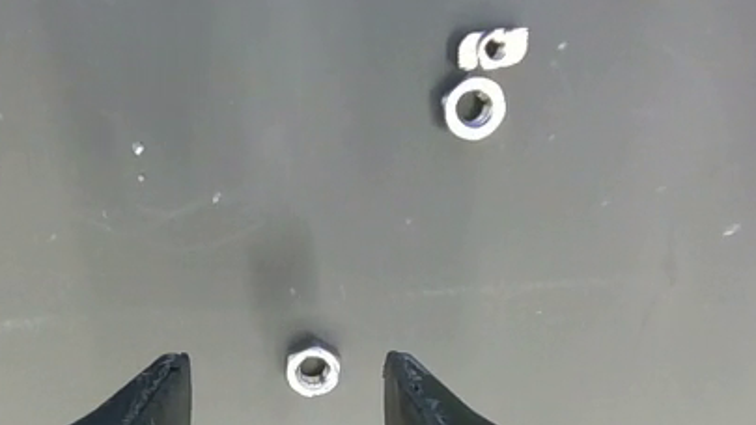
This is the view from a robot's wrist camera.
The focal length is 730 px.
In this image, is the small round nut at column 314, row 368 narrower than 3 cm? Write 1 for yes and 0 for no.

1

